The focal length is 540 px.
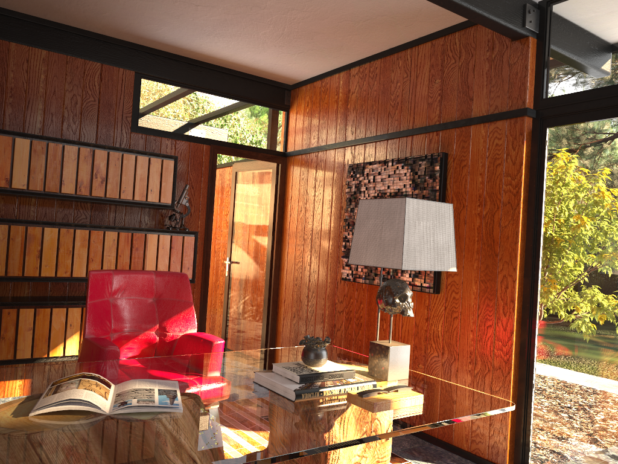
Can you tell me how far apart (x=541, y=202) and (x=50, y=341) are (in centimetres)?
308

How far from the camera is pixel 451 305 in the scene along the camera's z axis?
3.22 metres

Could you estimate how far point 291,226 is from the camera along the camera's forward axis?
4.69 metres

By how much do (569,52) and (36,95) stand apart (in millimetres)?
3326

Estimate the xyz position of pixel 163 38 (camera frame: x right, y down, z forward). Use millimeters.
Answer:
(-1047, -1396, 3862)

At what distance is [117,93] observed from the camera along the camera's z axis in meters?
3.96

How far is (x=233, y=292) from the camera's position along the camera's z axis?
5.19 metres

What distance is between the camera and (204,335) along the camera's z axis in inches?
110

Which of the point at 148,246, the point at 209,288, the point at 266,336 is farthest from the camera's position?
the point at 209,288

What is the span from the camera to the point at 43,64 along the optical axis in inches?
144

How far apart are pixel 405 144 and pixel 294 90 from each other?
1.57 metres

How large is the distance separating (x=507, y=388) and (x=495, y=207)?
99 cm

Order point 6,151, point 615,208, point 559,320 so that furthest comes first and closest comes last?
point 6,151 > point 559,320 > point 615,208

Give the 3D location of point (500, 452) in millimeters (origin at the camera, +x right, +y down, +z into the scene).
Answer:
(1036, 1189, 2893)

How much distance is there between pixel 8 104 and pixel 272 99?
207cm

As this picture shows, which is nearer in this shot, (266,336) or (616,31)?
(616,31)

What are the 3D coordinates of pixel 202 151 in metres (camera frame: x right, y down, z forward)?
(-0.87, -0.66, 4.35)

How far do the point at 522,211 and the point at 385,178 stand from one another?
1.03 m

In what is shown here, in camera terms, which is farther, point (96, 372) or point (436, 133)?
point (436, 133)

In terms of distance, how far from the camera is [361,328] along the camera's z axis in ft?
12.7

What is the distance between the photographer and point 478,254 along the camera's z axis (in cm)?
309

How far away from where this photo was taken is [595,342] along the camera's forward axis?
260 cm

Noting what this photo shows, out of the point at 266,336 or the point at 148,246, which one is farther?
the point at 266,336
